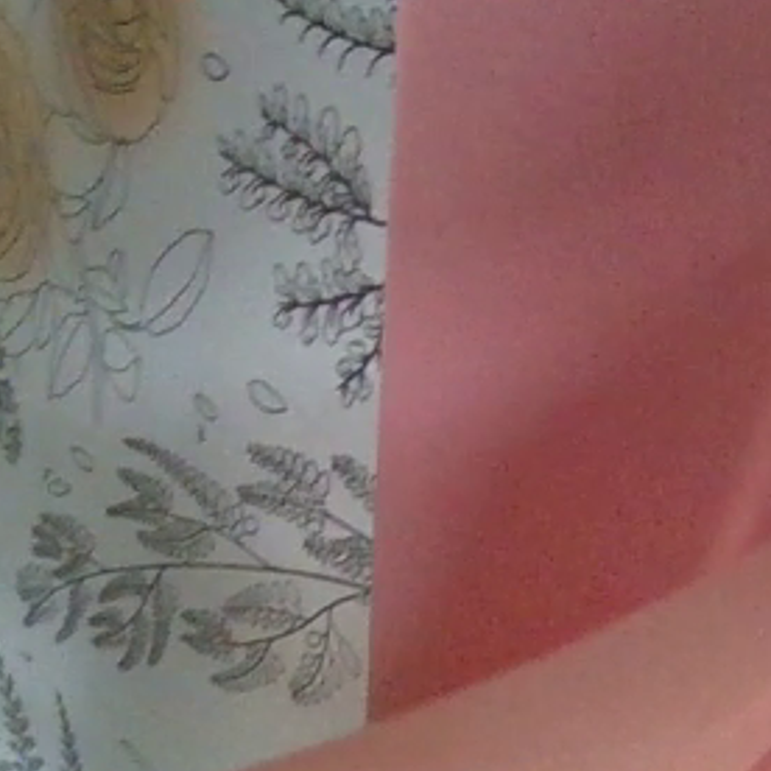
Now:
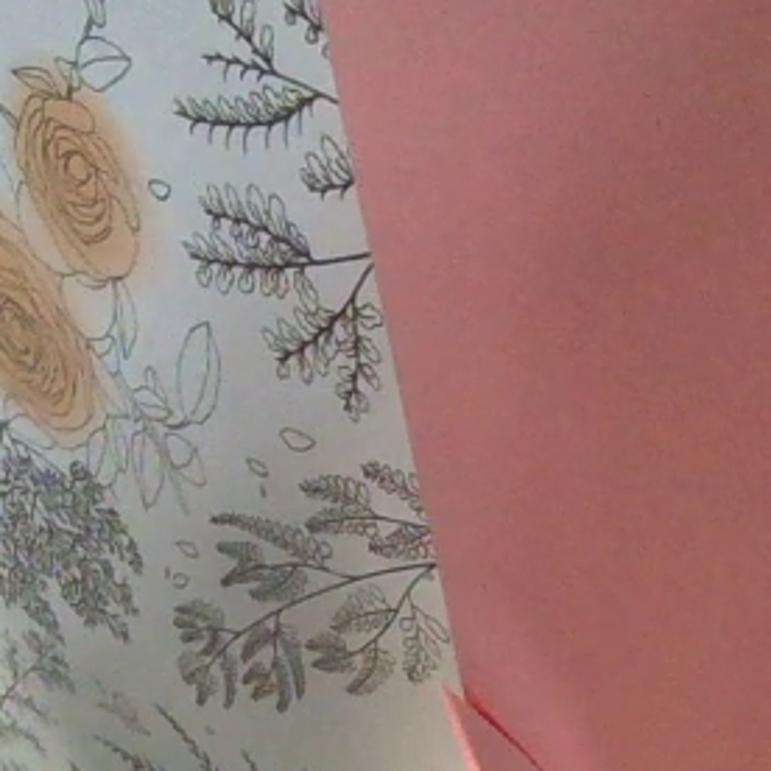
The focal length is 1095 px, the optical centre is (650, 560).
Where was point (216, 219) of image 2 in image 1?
[271, 126]
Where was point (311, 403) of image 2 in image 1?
[301, 366]
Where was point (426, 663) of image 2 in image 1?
[319, 688]
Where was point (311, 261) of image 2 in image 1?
[367, 217]
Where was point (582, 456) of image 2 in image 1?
[610, 552]
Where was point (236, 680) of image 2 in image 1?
[81, 616]
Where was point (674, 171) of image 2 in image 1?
out of view
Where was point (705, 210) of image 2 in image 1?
out of view
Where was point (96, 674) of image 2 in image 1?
out of view
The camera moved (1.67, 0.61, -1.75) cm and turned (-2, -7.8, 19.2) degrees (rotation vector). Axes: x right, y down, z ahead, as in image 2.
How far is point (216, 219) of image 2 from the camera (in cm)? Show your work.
In image 1: (271, 126)
Lens distortion: small
Without the rotation = (271, 126) rotated by (2, 7.8, -19.2) degrees = (303, 223)
Parallax in x = 303 - 216 = 87 px
Pixels from centre = 303 - 650 = -347 px
Depth = (focal length * move right - pixels from centre * move ahead) / parallax = (1095 * 1.67 - (-347) * (-1.75)) / 87 = (1828.65 - 607.25) / 87 = 1221.4 / 87 = 14.0 cm
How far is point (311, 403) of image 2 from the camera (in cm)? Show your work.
In image 1: (301, 366)
Lens distortion: small
Without the rotation = (301, 366) rotated by (2, 7.8, -19.2) degrees = (407, 433)
Parallax in x = 407 - 311 = 96 px
Pixels from centre = 407 - 650 = -243 px
Depth = (focal length * move right - pixels from centre * move ahead) / parallax = (1095 * 1.67 - (-243) * (-1.75)) / 96 = (1828.65 - 425.25) / 96 = 1403.4 / 96 = 14.6 cm
